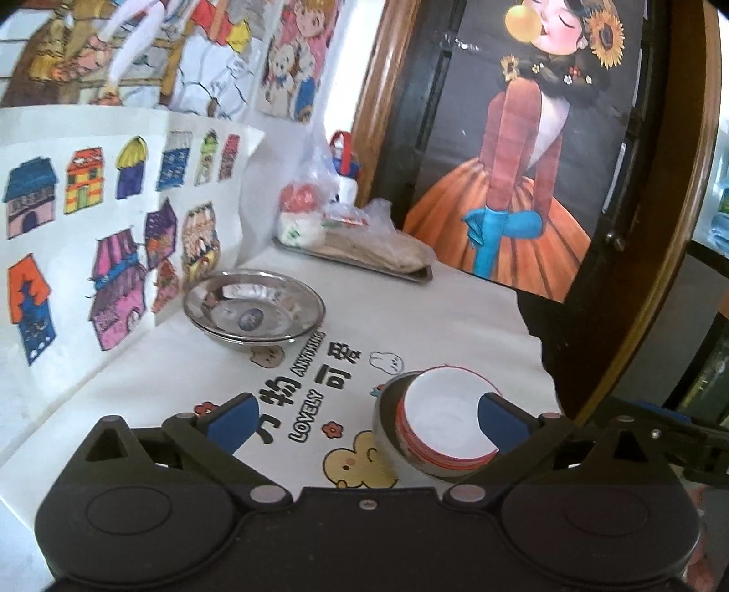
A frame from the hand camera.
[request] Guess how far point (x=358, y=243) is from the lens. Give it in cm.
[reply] 61 cm
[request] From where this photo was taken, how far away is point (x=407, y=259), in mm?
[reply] 613 mm
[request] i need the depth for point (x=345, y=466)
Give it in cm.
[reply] 25 cm
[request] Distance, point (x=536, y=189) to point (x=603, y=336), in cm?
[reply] 53 cm
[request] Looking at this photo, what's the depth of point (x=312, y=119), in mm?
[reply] 617 mm
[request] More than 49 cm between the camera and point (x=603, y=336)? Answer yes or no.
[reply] yes
